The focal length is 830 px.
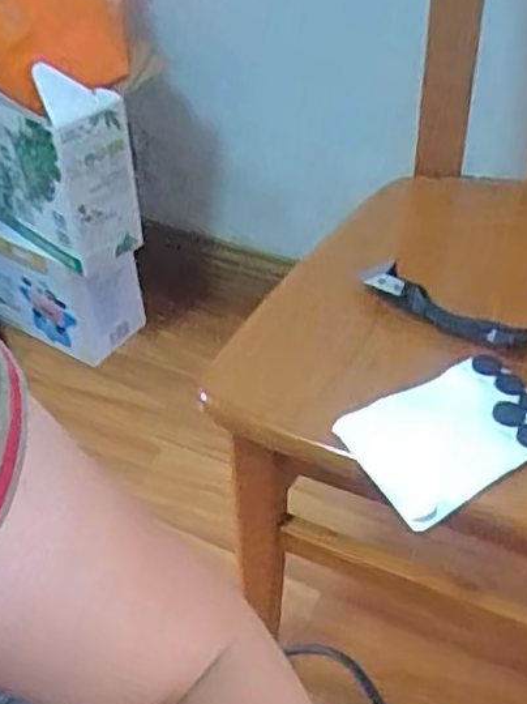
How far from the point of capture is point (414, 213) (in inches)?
31.82

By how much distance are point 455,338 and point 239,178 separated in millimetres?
726

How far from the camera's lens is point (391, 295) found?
2.273ft

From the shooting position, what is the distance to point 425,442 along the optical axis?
1.913 feet

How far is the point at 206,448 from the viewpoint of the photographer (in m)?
1.20

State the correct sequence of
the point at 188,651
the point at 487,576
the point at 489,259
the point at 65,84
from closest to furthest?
the point at 188,651
the point at 487,576
the point at 489,259
the point at 65,84

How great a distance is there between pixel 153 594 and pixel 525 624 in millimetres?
444

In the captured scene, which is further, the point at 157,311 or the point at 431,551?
the point at 157,311

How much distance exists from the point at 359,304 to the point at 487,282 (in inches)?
7.85

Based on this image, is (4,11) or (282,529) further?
(4,11)

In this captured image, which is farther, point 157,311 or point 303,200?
point 157,311

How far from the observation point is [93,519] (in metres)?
0.30

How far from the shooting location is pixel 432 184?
2.675 ft

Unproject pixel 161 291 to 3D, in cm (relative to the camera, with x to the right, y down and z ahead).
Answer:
(-18.8, -10.8, 153.2)

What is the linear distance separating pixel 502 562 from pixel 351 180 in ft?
2.18

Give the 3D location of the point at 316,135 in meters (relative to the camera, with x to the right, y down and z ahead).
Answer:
(0.069, -0.287, 1.163)

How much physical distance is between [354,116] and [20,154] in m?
0.44

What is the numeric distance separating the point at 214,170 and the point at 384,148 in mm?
333

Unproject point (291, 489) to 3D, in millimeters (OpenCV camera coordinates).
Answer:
(24, 116, 698)

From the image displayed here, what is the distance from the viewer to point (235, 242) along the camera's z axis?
1.40 meters

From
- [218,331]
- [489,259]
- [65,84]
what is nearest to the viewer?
[489,259]

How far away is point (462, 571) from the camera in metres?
0.68

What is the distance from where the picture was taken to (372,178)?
116.2 centimetres
